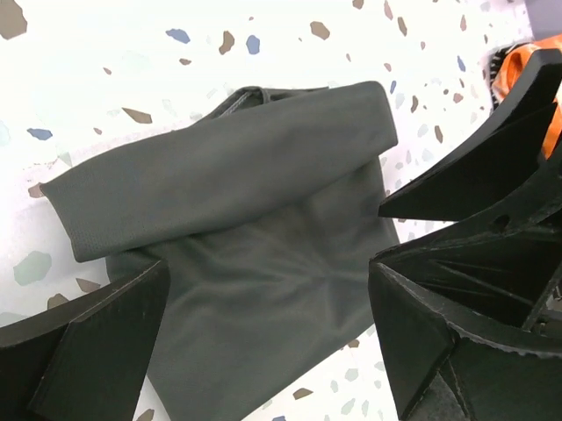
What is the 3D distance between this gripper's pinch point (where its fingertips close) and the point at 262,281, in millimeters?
88

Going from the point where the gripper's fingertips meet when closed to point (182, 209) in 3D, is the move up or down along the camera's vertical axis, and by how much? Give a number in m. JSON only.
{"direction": "up", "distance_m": 0.027}

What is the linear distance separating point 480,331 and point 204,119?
210 millimetres

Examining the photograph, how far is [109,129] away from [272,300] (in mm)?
151

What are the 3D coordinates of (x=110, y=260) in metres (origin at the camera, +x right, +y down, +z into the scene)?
(-0.093, 0.025, 0.179)

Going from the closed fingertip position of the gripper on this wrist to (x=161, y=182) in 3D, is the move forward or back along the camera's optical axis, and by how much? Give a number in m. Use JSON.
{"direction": "forward", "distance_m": 0.028}

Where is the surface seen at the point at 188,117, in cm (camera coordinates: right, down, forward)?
(-6.7, -6.6, 23.3)

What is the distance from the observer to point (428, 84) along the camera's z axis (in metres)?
0.369

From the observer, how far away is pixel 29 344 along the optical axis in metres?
0.067

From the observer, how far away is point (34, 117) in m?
0.188

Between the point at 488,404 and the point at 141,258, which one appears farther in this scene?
the point at 141,258

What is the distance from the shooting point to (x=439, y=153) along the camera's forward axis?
1.228 ft

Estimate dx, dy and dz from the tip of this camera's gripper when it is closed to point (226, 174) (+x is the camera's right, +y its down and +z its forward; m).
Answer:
(-0.026, -0.047, 0.048)

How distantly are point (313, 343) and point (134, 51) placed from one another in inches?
9.10

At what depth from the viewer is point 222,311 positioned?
218mm

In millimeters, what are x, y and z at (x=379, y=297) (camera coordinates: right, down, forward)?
(35, 32, 130)

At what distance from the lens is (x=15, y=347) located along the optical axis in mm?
63

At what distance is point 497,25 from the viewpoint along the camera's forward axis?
0.452 meters

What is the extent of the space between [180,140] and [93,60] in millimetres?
81

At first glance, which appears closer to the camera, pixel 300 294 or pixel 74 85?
pixel 74 85

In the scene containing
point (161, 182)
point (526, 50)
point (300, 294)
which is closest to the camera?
point (161, 182)

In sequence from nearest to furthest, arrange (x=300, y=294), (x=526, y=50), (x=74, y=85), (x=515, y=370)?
(x=515, y=370) → (x=74, y=85) → (x=300, y=294) → (x=526, y=50)

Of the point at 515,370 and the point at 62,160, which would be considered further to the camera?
the point at 62,160

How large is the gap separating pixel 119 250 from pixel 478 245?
169 mm

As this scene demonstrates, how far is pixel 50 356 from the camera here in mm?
72

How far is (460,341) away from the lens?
72 millimetres
